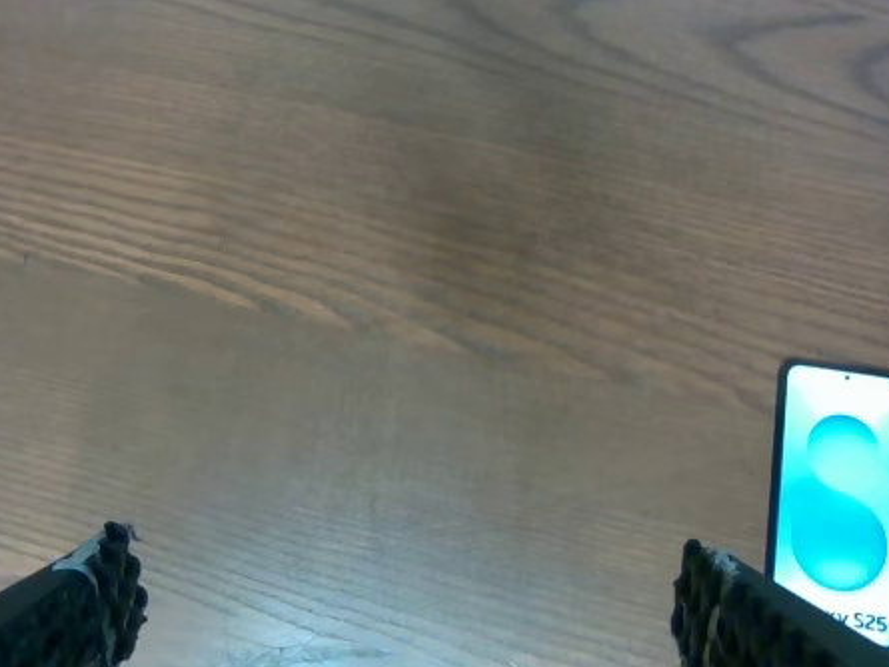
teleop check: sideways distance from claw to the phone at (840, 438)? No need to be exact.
25 centimeters to the right or so.

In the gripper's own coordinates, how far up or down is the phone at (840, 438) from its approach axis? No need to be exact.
It's 14 centimeters down.

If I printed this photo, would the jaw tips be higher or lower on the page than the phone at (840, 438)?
In the photo, the jaw tips appear lower than the phone at (840, 438).

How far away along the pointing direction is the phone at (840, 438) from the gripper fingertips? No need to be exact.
Close to 25 centimeters.

